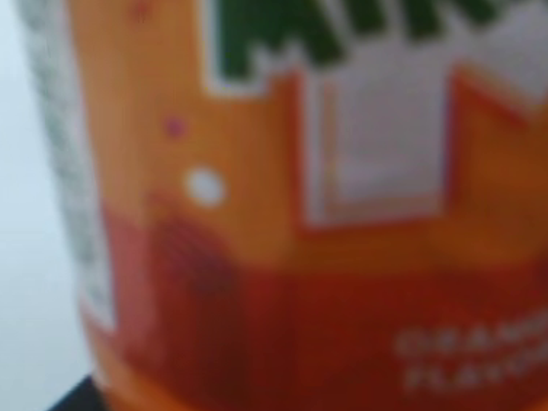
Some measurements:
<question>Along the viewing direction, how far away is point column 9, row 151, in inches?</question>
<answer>Approximately 13.8 inches.</answer>
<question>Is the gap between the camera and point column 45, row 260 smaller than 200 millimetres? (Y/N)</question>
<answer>N</answer>
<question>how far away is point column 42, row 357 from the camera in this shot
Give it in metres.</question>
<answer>It's about 0.254 metres away.</answer>
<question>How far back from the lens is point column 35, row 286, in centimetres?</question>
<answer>Estimated at 28.1 centimetres.</answer>
